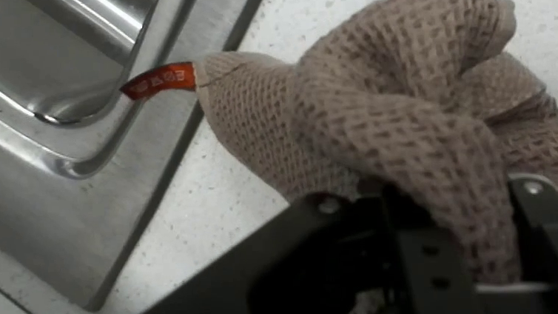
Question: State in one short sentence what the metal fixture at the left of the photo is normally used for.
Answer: A sink is normally used for washing things such as dishes and hands.

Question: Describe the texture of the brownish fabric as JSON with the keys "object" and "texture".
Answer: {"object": "cloth", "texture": "waffle-like weave"}

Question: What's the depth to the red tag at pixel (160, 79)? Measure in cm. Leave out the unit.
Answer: 28.1

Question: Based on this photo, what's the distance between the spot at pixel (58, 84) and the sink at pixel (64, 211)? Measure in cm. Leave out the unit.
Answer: 8.0

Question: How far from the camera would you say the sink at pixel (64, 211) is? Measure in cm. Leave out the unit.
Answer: 34.5

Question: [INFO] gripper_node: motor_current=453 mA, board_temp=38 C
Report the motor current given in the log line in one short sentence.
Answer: The motor current is 453 mA.

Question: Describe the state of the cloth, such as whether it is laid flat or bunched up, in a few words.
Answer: Bunched up and crumpled

